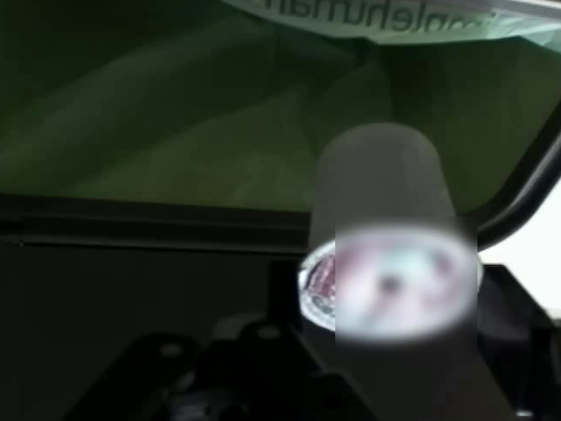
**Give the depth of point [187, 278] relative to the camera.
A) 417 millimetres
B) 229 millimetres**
B

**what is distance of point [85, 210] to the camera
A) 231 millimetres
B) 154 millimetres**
A

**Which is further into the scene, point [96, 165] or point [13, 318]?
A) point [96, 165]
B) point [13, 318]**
A

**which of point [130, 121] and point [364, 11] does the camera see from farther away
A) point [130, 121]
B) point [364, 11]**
A

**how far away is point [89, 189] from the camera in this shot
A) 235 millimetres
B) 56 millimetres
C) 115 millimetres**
A

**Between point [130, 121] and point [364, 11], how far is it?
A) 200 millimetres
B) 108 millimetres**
B

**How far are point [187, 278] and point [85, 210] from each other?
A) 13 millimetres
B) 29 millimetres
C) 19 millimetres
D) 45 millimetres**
D

